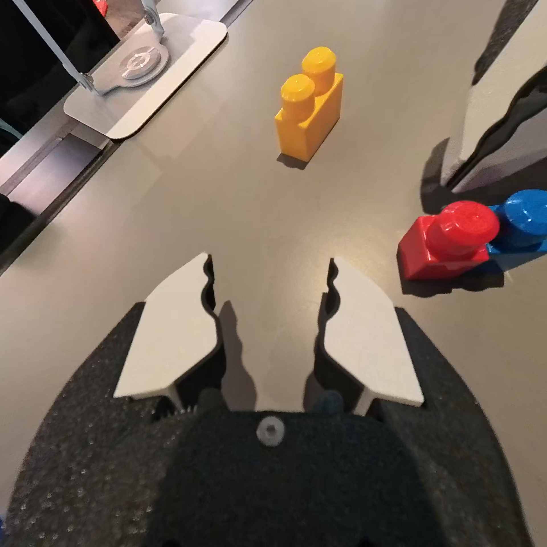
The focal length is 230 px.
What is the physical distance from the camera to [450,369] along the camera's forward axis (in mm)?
68

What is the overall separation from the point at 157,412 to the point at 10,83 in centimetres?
117.2

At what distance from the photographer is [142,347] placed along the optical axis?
0.07m

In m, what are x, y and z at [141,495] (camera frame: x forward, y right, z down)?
(0.041, -0.023, 0.039)

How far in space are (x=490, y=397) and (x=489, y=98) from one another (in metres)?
0.18

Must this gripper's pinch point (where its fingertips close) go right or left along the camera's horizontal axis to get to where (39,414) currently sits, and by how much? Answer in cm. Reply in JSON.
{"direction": "left", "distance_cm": 19.4}

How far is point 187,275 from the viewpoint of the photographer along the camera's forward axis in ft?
0.34

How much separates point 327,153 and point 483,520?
240mm

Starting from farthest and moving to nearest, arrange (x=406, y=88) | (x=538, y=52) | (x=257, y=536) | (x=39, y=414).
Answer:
(x=406, y=88) → (x=39, y=414) → (x=538, y=52) → (x=257, y=536)

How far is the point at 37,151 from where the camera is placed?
31.4 centimetres

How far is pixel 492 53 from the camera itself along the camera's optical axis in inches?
5.04

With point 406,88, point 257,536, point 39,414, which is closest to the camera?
point 257,536

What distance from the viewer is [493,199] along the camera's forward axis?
6.90 inches

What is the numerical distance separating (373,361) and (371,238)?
137mm

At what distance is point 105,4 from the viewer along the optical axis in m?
2.12

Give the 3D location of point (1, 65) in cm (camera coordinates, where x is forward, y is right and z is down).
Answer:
(66.7, -79.0, -60.6)

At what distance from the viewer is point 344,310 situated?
0.09 metres

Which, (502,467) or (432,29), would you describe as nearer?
(502,467)

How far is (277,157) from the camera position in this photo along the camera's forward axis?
230mm

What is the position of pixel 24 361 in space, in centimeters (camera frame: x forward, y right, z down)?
(21.0, -22.8, 8.1)

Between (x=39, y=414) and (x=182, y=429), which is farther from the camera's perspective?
(x=39, y=414)

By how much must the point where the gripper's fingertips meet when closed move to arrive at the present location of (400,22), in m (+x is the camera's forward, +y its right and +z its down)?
(0.114, 0.143, -0.273)

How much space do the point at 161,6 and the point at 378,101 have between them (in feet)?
1.40

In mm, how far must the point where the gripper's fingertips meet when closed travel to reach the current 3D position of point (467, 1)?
368

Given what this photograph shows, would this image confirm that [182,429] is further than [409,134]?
No

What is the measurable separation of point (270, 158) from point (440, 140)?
152mm

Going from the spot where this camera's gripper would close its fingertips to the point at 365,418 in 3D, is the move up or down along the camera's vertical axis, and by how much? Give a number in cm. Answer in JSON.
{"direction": "down", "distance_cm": 4.3}
